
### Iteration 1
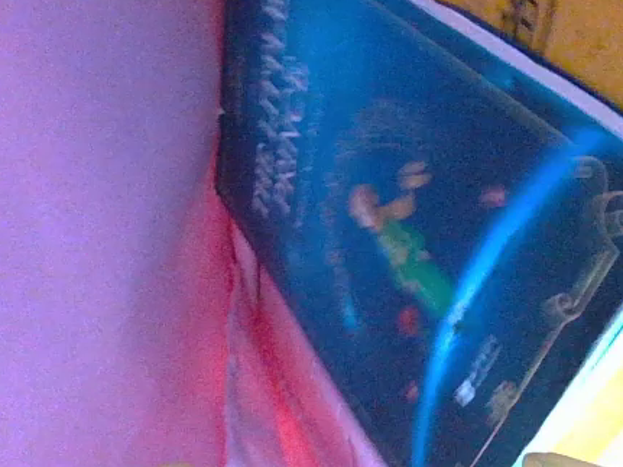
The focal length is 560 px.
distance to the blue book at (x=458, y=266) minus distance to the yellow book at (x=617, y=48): 29 mm
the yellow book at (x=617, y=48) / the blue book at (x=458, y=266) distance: 58 mm
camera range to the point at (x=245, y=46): 226 mm

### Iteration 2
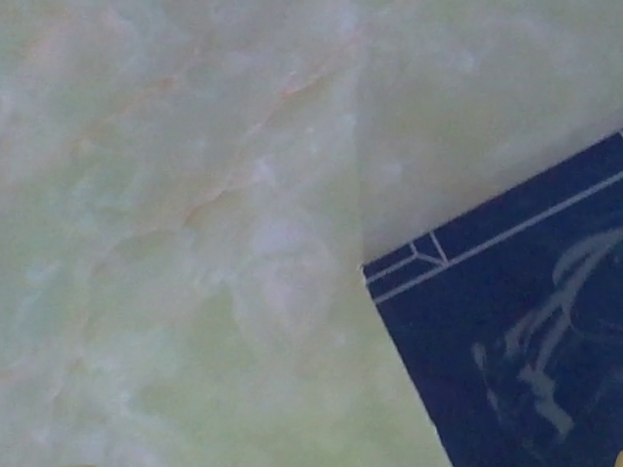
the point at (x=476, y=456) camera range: 127 mm
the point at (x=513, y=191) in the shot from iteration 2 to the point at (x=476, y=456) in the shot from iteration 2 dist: 63 mm
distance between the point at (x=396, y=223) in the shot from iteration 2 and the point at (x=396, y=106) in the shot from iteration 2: 31 mm

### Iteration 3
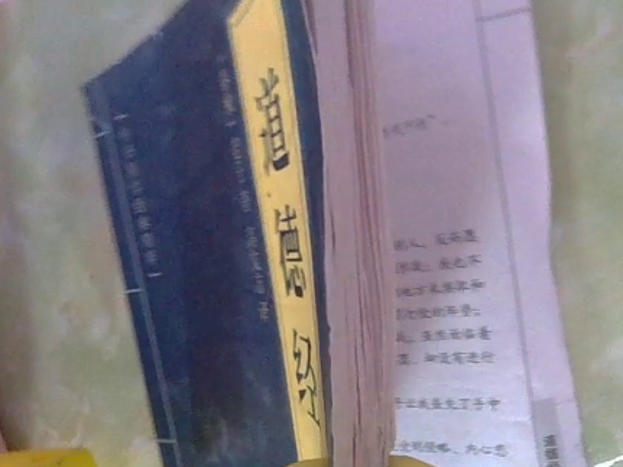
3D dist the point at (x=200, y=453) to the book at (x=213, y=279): 59 mm
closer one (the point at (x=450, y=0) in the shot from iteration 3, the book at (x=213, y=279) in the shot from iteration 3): The point at (x=450, y=0) in the shot from iteration 3

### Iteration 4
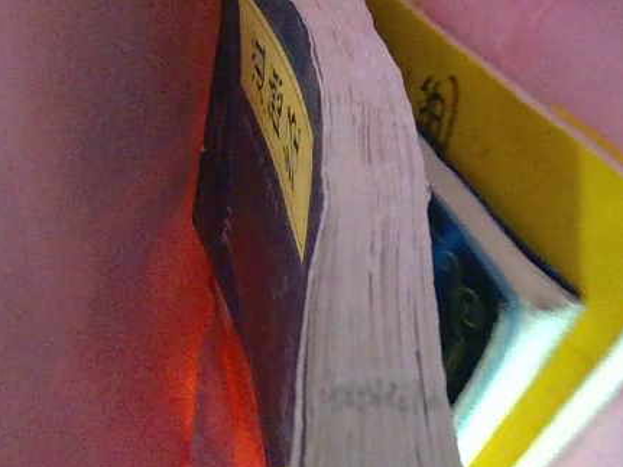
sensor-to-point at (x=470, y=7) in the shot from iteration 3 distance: 137 mm
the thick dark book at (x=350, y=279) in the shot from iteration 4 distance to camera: 75 mm
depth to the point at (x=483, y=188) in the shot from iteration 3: 140 mm
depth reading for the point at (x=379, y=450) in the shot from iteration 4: 63 mm
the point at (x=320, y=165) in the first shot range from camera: 191 mm
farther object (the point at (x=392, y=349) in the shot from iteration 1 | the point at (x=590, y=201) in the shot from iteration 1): The point at (x=392, y=349) in the shot from iteration 1
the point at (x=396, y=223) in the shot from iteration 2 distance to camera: 146 mm
